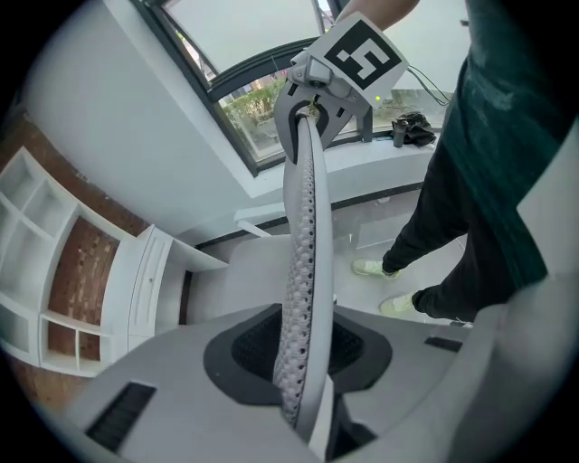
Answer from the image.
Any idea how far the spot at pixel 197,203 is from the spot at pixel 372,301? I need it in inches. 54.4in
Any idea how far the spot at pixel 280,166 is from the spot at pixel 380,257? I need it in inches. 38.6in
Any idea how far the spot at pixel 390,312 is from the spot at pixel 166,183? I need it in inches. 64.8in
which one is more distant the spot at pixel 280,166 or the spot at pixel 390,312 the spot at pixel 280,166
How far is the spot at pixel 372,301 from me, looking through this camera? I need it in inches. 28.2in
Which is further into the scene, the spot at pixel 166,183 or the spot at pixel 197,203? the spot at pixel 197,203
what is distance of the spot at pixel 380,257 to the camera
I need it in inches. 32.5in
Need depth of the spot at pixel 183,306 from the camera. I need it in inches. 43.5in
